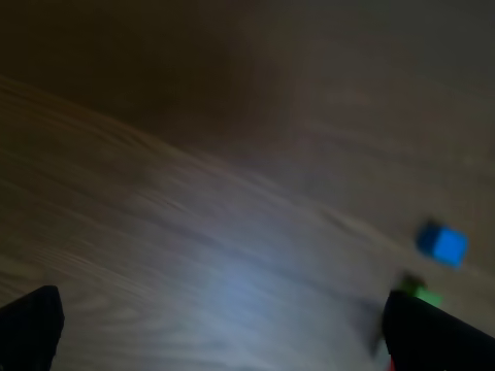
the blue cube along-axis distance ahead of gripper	0.203 m
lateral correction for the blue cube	Right
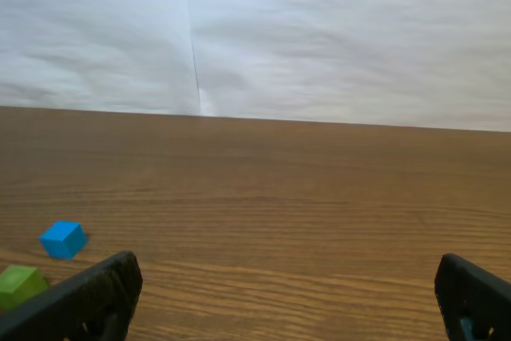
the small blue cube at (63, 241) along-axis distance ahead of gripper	0.162 m
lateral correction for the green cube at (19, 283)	Left
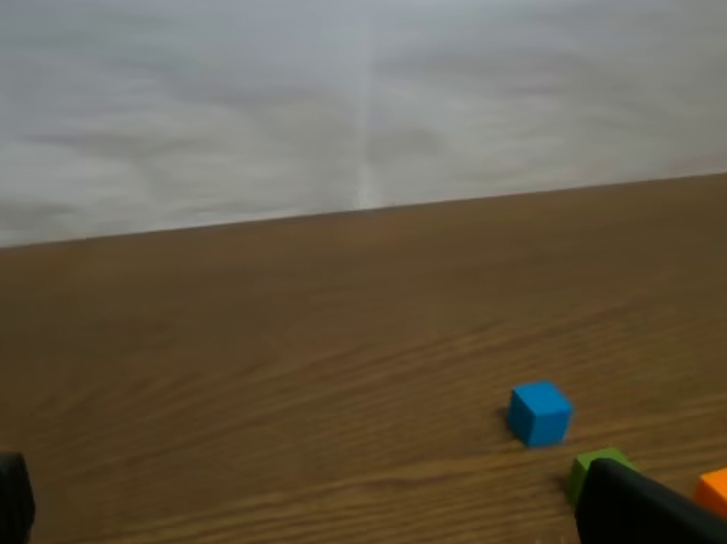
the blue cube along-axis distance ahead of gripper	0.206 m
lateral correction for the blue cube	Right
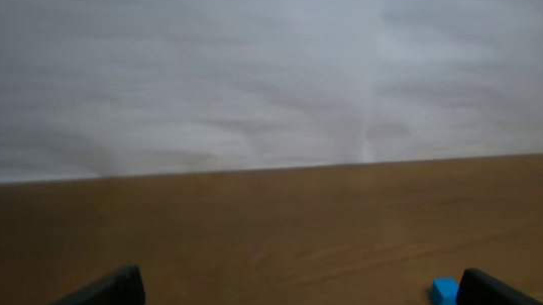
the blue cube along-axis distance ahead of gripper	0.219 m
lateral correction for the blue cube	Right
